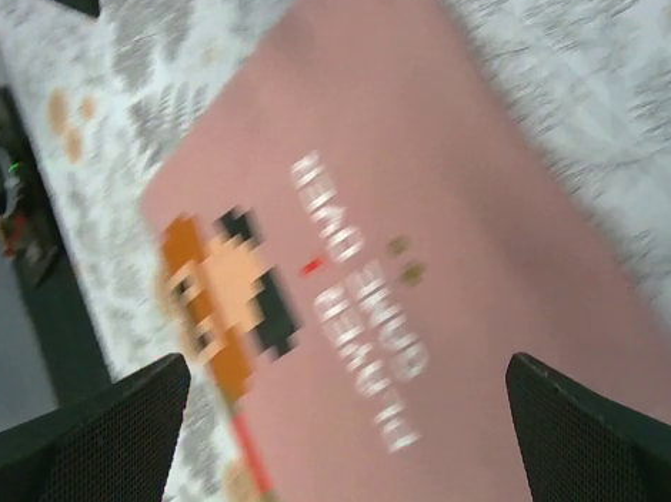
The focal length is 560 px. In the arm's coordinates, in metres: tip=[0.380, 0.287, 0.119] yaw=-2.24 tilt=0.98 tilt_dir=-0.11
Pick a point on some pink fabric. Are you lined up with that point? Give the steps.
Pink fabric: at (361, 97)
Where the gripper would land, going straight down: (493, 325)
Offset right in the picture ~ -0.065 m
Offset up in the picture ~ 0.097 m
Picture right, in the arm's axes = (cos(yaw), sin(yaw)) = (cos(-2.24), sin(-2.24)) = (-0.620, -0.784)
Picture up, in the arm's axes = (-sin(yaw), cos(yaw)) = (0.784, -0.620)
Move = offset right * picture right + offset up * picture up = -0.065 * (-0.620, -0.784) + 0.097 * (0.784, -0.620) = (0.116, -0.009) m
Target = tip + move = (0.380, 0.287) + (0.116, -0.009) = (0.496, 0.278) m
Length of the move = sqrt(0.116**2 + (-0.009)**2) = 0.116 m
Lined up (within 0.02 m)? 0.116 >= 0.02, so no
